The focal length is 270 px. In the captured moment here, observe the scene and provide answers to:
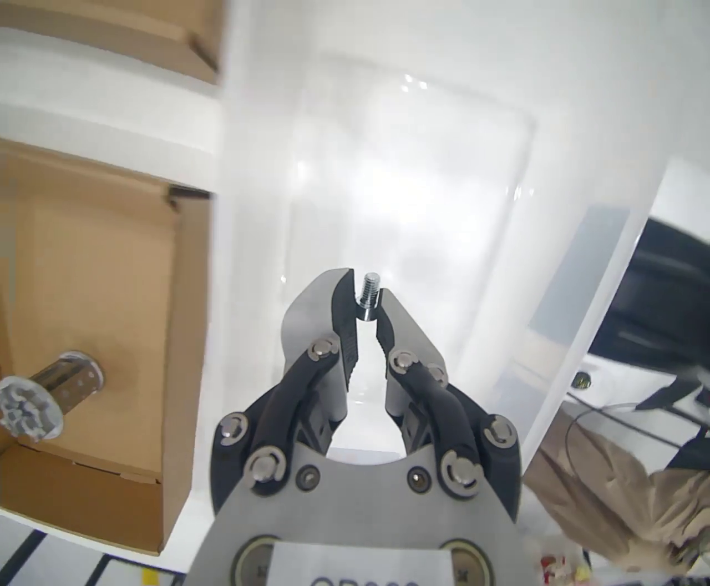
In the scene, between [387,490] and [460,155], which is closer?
[387,490]

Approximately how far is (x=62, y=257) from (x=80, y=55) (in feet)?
0.50

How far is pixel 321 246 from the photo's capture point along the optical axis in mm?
226

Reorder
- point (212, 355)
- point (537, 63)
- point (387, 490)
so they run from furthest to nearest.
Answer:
point (212, 355)
point (537, 63)
point (387, 490)

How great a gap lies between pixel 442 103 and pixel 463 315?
17.6cm

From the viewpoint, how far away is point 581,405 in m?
0.62

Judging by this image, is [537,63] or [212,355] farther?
[212,355]

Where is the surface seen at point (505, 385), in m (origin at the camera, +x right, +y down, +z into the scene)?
(0.165, 0.097, 0.274)

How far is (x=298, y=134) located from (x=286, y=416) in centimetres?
19.6

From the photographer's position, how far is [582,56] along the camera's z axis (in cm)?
17.1

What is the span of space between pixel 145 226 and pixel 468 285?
27.5 cm

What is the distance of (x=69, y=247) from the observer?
20.2cm

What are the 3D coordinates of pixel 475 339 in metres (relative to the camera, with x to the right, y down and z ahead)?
(0.125, 0.044, 0.257)

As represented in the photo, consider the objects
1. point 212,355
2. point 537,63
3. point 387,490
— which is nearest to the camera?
point 387,490

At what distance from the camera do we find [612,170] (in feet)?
0.65

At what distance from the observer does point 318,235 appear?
0.22 meters

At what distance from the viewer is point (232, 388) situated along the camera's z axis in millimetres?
259

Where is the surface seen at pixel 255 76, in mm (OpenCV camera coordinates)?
(-63, -149, 175)

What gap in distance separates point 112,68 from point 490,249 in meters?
0.32

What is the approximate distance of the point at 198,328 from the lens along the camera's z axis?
0.21 meters

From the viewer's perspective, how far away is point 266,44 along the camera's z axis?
6.63 inches

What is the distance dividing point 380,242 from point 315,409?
168 mm
